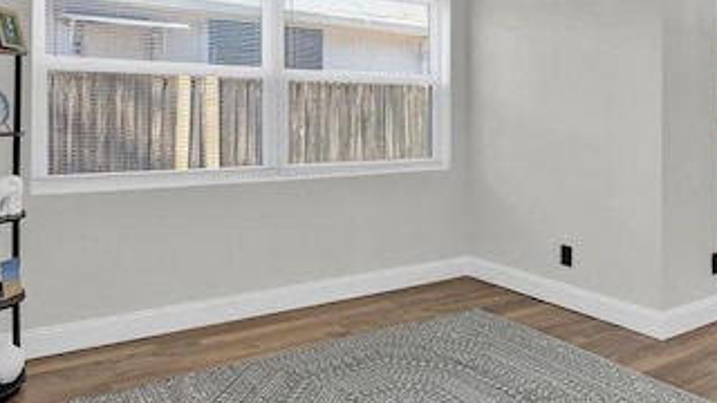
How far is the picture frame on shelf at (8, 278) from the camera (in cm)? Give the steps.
Endpoints: (9, 257), (11, 298)
True span ≈ 17.9 cm
Span in the image = sqrt((11 - 9)^2 + (298 - 257)^2) = 41 px
Focal length ≈ 590 px
Distance = focal length * true span / span in the image = 590 * 17.9 / 41 = 257.6 cm
